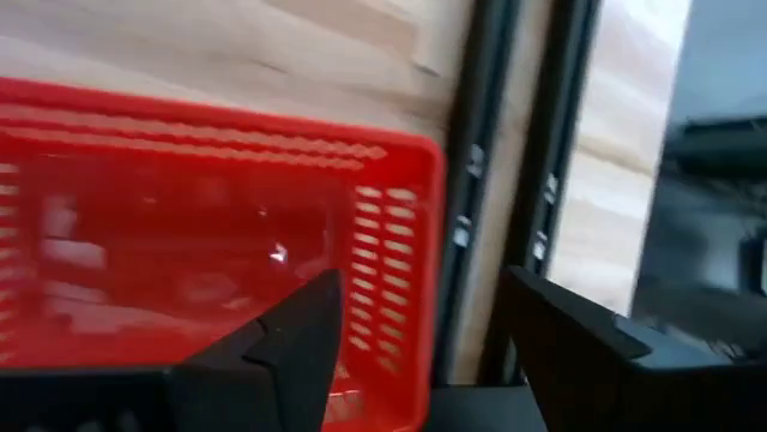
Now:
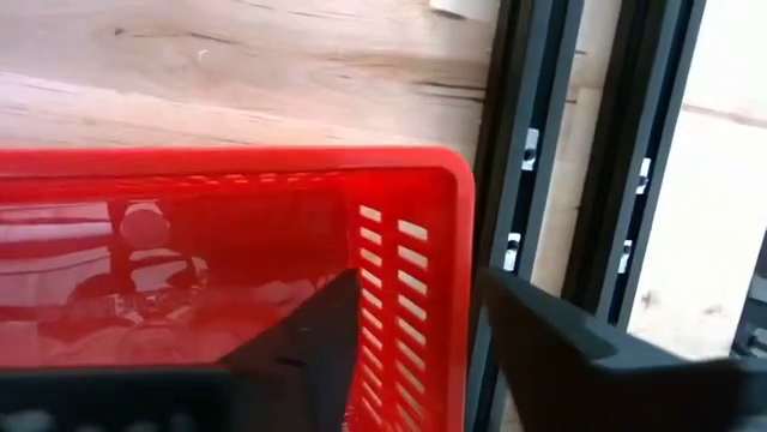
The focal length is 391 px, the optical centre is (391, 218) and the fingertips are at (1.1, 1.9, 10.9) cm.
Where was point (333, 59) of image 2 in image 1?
[350, 90]
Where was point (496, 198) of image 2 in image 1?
[454, 197]
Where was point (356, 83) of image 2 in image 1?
[364, 106]
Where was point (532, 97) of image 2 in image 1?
[478, 125]
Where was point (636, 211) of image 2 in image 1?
[548, 214]
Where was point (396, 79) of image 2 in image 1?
[390, 108]
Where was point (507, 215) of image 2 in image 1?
[461, 206]
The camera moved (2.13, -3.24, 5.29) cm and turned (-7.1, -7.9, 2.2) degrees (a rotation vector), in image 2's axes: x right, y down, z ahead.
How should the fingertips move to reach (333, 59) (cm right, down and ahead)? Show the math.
In image 1: (350, 90)
Lens distortion: small
With the camera's turn undone = (350, 90) rotated by (7.1, 7.9, -2.2) degrees = (397, 35)
Parallax in x = 397 − 333 = 64 px
Pixels from centre = 397 − 391 = 6 px
Depth = (focal length × move right − pixels from centre × move ahead) ÷ parallax = (391 × 2.13 − 6 × 5.29) ÷ 64 = (832.83 − 31.74) ÷ 64 = 801.09 ÷ 64 = 12.5 cm
Right of the camera = (x − centre x) × depth ÷ focal length = (333 − 391) × 12.5 ÷ 391 = -1.9 cm
Down from the camera = (y − centre y) × depth ÷ focal length = (59 − 218) × 12.5 ÷ 391 = -5.1 cm
Offset = (right, down, depth) − fingertips = (-1.9, -5.1, 12.5) − (1.1, 1.9, 10.9) = (-3.0, -7.0, 1.6) cm
Between the fingers? no
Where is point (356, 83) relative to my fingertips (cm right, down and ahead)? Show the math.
In image 1: (364, 106)
Lens distortion: small
With the camera's turn undone = (364, 106) rotated by (7.1, 7.9, -2.2) degrees = (413, 52)
Parallax in x = 413 − 356 = 57 px
Pixels from centre = 413 − 391 = 22 px
Depth = (focal length × move right − pixels from centre × move ahead) ÷ parallax = (391 × 2.13 − 22 × 5.29) ÷ 57 = (832.83 − 116.38) ÷ 57 = 716.45 ÷ 57 = 12.6 cm
Right of the camera = (x − centre x) × depth ÷ focal length = (356 − 391) × 12.6 ÷ 391 = -1.1 cm
Down from the camera = (y − centre y) × depth ÷ focal length = (83 − 218) × 12.6 ÷ 391 = -4.4 cm
Offset = (right, down, depth) − fingertips = (-1.1, -4.4, 12.6) − (1.1, 1.9, 10.9) = (-2.2, -6.3, 1.7) cm
Between the fingers? no
